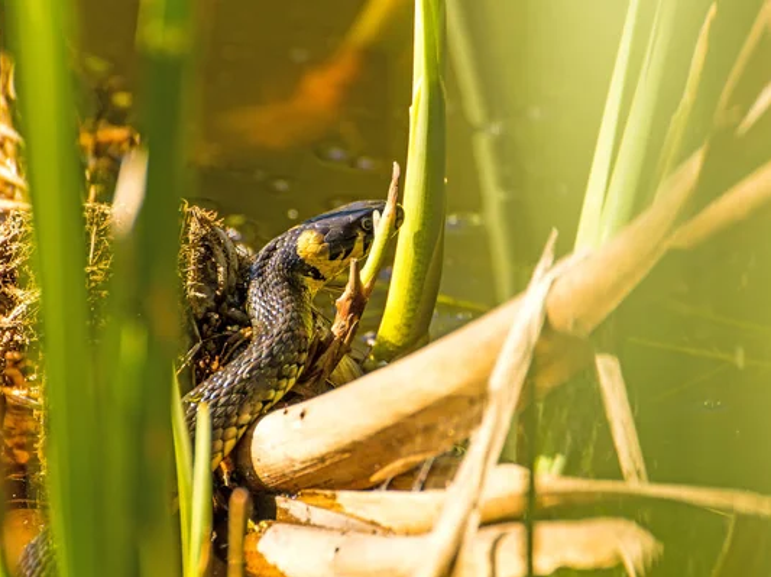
3D dist the surface at (29, 75) to the green grass blade seen at (182, 473) = 0.14 m
distance camera to the green grass blade seen at (182, 473) = 0.40 m
relative depth the surface at (582, 444) wrt the surface at (135, 353) = 0.12 m
measured depth of the surface at (29, 75) = 0.30 m
true distance the surface at (135, 353) to the surface at (582, 444) = 0.17 m
sensor-to-surface at (141, 301) distance = 0.31 m
